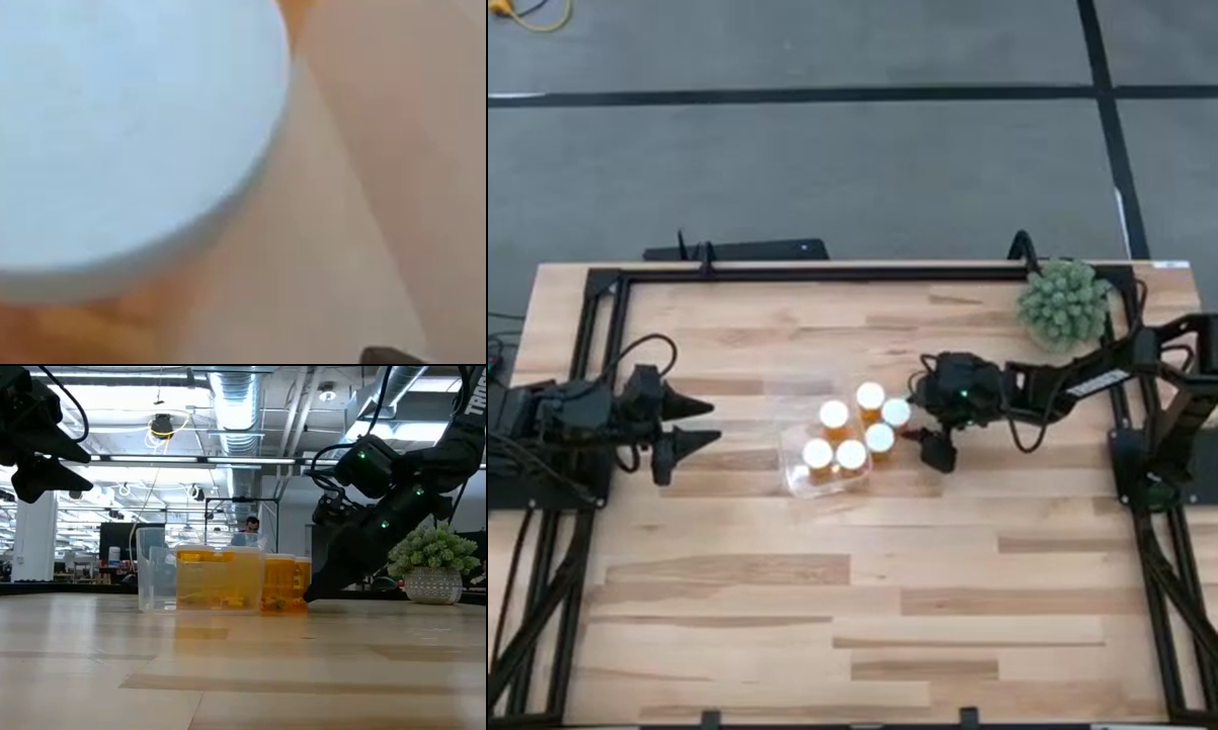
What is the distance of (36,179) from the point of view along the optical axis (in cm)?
6.1

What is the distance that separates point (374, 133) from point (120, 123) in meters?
0.092

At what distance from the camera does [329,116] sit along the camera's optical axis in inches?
5.95

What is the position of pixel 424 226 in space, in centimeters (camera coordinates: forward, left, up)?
(14.1, -3.0, -0.8)

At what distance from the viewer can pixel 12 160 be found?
0.062 meters

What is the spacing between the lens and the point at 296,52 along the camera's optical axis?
0.158 meters

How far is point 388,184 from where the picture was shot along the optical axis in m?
0.145

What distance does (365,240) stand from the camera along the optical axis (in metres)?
0.138

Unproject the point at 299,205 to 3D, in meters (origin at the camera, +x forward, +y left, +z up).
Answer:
(0.140, -0.009, -0.004)

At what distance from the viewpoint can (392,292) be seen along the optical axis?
0.440ft

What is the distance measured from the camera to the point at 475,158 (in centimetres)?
15.1

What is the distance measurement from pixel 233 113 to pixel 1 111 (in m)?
0.020

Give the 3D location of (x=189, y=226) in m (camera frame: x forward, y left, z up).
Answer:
(0.061, 0.004, -0.004)

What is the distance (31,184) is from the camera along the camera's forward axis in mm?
61
